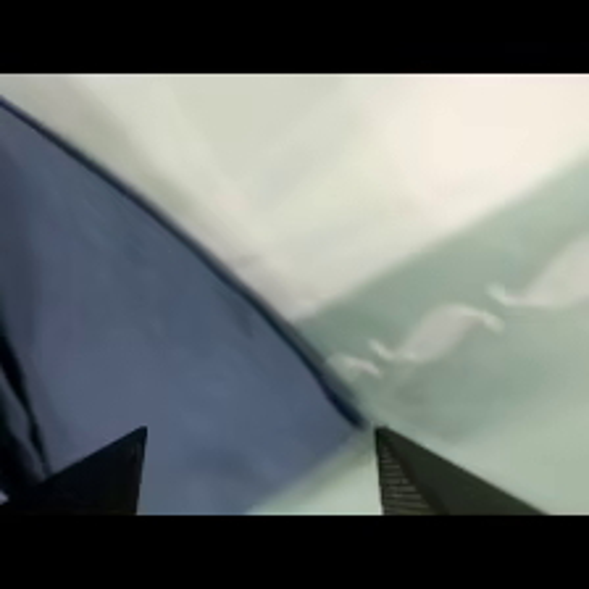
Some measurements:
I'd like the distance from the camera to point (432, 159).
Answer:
14.3 centimetres
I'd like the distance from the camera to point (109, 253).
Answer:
20.9 centimetres
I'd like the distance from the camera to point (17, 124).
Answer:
20.2 centimetres
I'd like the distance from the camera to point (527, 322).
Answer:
15.0 centimetres
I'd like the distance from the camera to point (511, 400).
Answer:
16.2 centimetres
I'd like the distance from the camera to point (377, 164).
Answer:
15.0 centimetres
